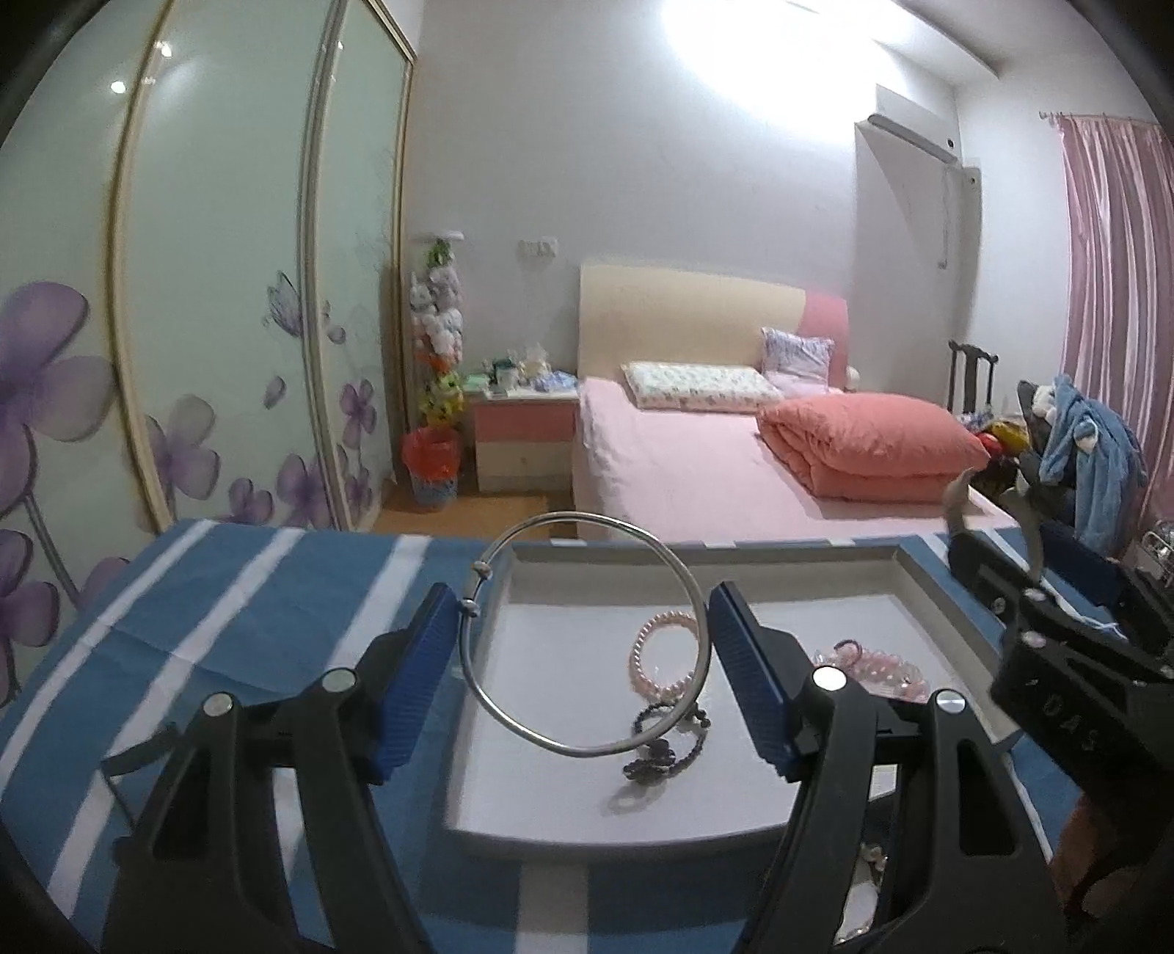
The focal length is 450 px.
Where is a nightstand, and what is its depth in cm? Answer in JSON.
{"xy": [523, 432], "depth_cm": 192.9}
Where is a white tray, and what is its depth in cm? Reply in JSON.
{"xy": [564, 617], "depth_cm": 28.9}
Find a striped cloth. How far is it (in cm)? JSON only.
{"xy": [246, 610], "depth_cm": 25.6}
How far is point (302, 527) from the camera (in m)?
1.219
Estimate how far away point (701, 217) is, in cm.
190.8
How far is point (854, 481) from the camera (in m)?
1.108
